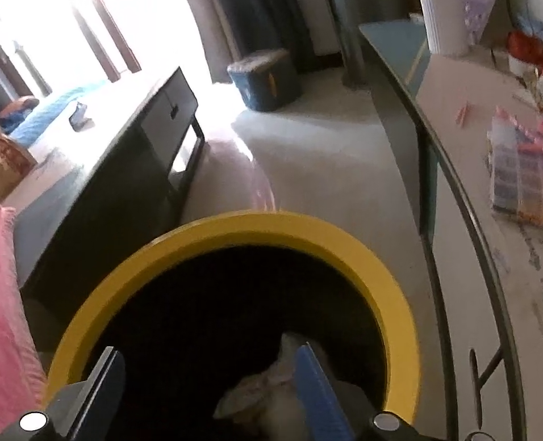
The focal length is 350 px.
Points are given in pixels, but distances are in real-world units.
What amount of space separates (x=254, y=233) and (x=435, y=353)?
0.558 metres

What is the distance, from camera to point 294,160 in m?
1.315

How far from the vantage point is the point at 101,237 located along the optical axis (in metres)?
0.749

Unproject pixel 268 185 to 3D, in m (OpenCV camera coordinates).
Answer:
(-0.007, -0.124, 1.239)

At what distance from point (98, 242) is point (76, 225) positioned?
86mm

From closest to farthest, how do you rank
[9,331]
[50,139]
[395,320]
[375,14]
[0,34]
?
[395,320]
[9,331]
[50,139]
[375,14]
[0,34]

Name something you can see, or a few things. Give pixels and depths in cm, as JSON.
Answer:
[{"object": "yellow-rimmed bin", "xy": [399, 301], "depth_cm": 19.7}]

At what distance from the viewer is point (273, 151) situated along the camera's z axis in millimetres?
1409

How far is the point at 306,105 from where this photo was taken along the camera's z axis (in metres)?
1.631

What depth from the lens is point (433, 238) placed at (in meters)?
0.614

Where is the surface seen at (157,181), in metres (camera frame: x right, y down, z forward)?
(-0.358, -0.129, 1.077)

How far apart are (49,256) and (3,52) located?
2572 millimetres

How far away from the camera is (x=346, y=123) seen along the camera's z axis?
4.621 feet

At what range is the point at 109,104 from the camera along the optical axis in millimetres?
1202

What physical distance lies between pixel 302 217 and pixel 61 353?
0.228 metres

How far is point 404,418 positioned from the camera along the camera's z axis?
14.7cm

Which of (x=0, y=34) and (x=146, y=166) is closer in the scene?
(x=146, y=166)

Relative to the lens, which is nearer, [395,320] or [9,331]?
[395,320]
